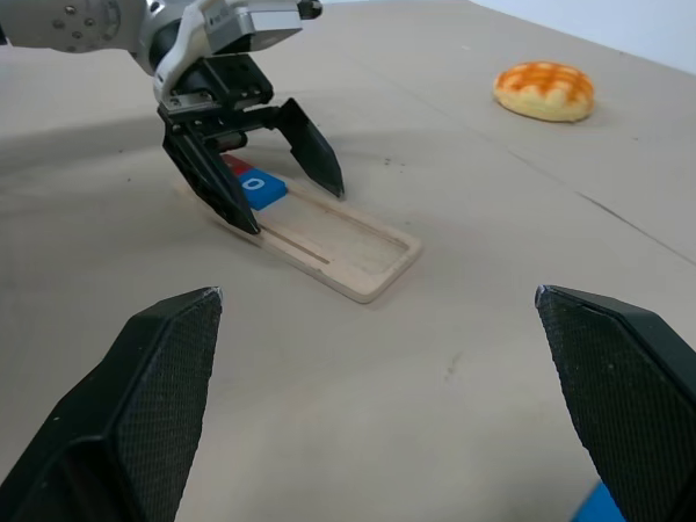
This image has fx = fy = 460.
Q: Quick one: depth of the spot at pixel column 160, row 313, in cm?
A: Approximately 7.9 cm.
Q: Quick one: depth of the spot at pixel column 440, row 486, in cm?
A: Approximately 16.5 cm.
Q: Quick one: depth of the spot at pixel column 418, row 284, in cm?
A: Approximately 25.2 cm.
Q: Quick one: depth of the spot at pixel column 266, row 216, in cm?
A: Approximately 28.3 cm.
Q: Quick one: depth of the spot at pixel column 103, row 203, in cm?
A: Approximately 28.8 cm.
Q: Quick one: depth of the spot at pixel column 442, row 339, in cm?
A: Approximately 22.2 cm.
